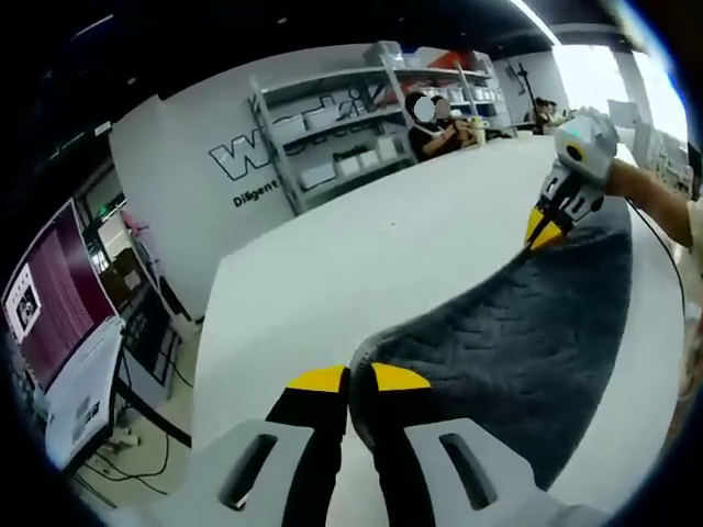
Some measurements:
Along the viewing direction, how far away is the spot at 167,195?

171.1 cm

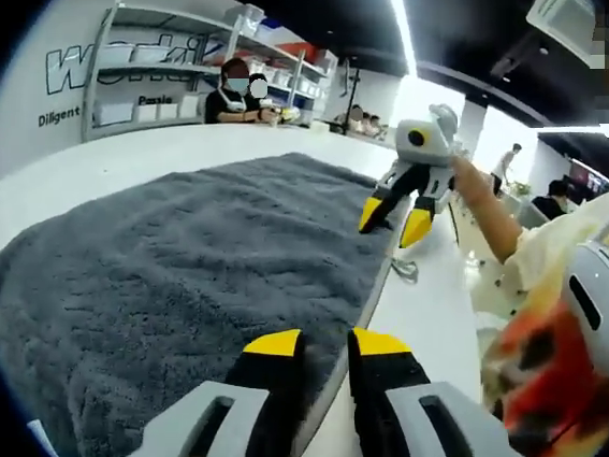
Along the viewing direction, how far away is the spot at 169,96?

203.1 cm

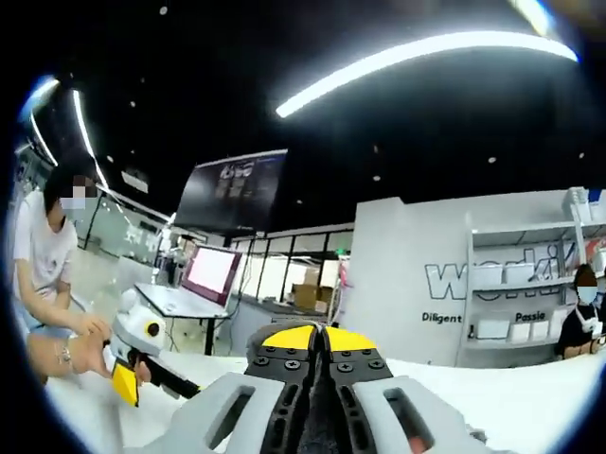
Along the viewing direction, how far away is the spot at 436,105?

131.9 cm

